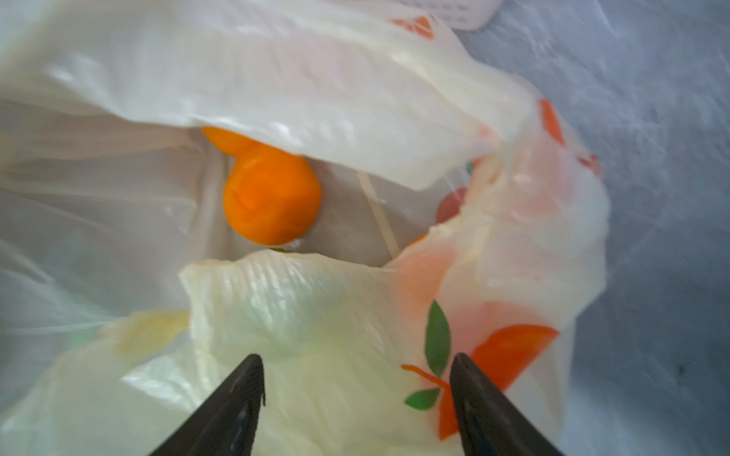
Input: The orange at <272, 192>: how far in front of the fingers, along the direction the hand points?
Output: Around 10.8 centimeters to go.
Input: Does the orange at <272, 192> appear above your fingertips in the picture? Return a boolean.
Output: True.
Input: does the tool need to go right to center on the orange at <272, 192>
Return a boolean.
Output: false
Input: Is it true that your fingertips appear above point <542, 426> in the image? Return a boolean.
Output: True.
